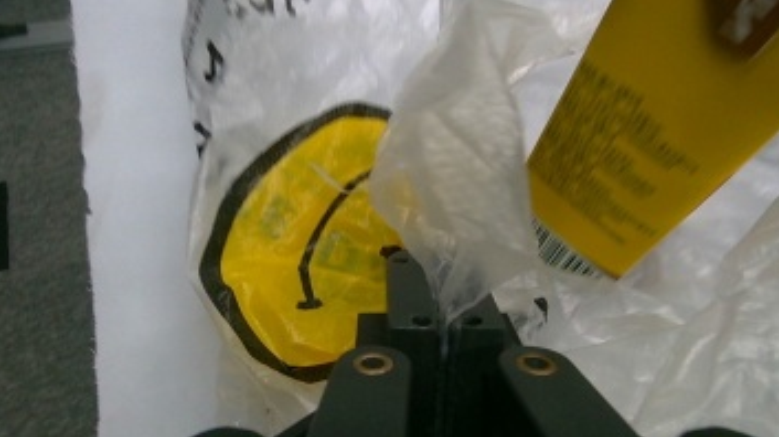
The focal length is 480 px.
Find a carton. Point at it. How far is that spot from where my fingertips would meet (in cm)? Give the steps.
Where the fingertips would meet: pixel (421, 287), depth: about 11.2 cm
Carton: pixel (671, 118), depth: about 9.8 cm
Ahead = object depth - fingertip depth = 9.8 - 11.2 = -1.4 cm
Right of the fingertips: about 5.1 cm
Down from the fingertips: about -3.6 cm
Distance = sqrt(ahead^2 + right^2 + down^2) = sqrt((-1.4)^2 + 5.1^2 + (-3.6)^2) = 6.4 cm
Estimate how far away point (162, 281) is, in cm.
14.8
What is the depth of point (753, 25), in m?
0.080
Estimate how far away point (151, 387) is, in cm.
13.2
